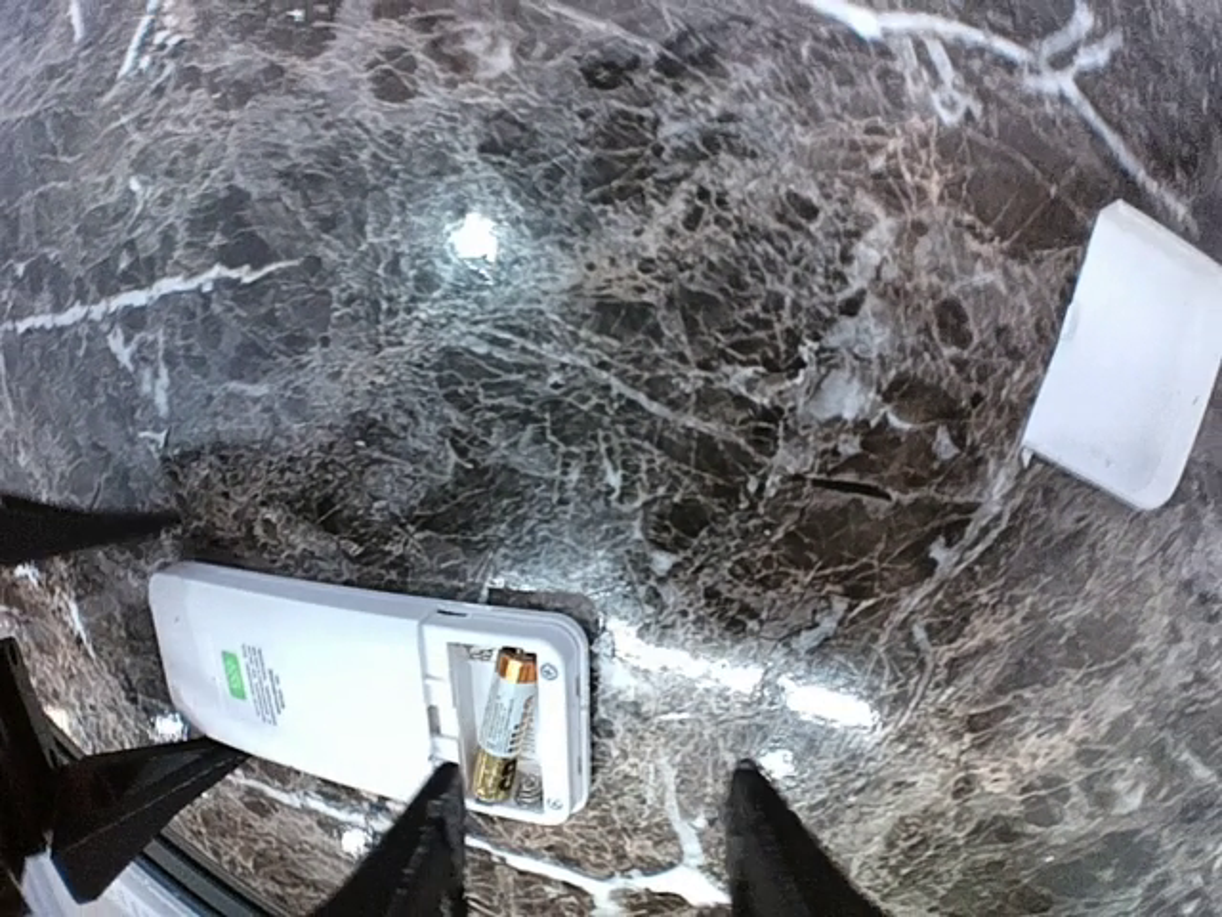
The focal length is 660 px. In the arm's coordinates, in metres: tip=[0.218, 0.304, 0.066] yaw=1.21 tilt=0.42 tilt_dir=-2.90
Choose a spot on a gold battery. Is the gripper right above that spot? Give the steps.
Gold battery: pixel (516, 686)
Spot straight below the gripper: (652, 663)
Offset right in the picture ≈ -0.028 m
Offset up in the picture ≈ -0.002 m
Picture right, in the arm's axes = (cos(yaw), sin(yaw)) = (cos(1.21), sin(1.21)) = (0.353, 0.936)
Picture up, in the arm's axes = (-sin(yaw), cos(yaw)) = (-0.936, 0.353)
Move = offset right · picture right + offset up · picture up = -0.028 · (0.353, 0.936) + (-0.002) · (-0.936, 0.353) = (-0.008, -0.027) m
Goal = tip + move = (0.218, 0.304) + (-0.008, -0.027) = (0.210, 0.277) m
Distance to move = √((-0.008)² + (-0.027)²) = 0.028 m
Lined up (within 0.02 m)? 0.028 ≥ 0.02, so no
